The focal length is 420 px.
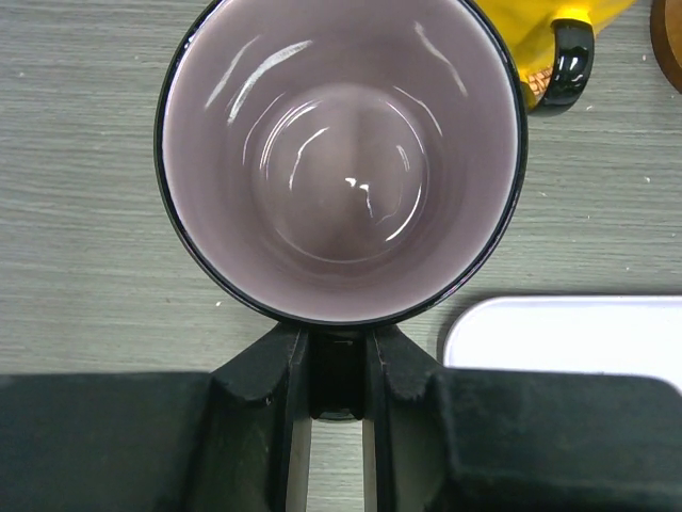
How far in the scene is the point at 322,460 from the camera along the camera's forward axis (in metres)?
0.245

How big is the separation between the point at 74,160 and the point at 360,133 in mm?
199

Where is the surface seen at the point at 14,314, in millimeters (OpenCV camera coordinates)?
(-196, 34, 247)

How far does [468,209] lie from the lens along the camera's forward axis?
11.4cm

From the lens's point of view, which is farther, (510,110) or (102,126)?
(102,126)

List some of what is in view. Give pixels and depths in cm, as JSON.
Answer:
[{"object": "purplish-grey cup", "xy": [341, 160], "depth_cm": 13.8}]

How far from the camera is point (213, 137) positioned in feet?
0.375

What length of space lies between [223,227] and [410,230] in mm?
59

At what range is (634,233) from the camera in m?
0.240

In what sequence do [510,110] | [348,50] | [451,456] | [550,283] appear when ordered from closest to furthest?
[451,456] < [510,110] < [348,50] < [550,283]

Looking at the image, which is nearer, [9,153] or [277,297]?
[277,297]

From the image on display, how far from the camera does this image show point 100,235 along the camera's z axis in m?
0.246

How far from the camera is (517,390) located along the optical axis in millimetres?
33

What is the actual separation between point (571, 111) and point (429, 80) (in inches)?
6.64

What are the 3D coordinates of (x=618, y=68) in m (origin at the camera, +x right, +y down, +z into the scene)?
(0.161, -0.110, 0.239)

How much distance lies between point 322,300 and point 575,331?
19.1cm

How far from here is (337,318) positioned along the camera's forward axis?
0.103 metres

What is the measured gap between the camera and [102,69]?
0.244m
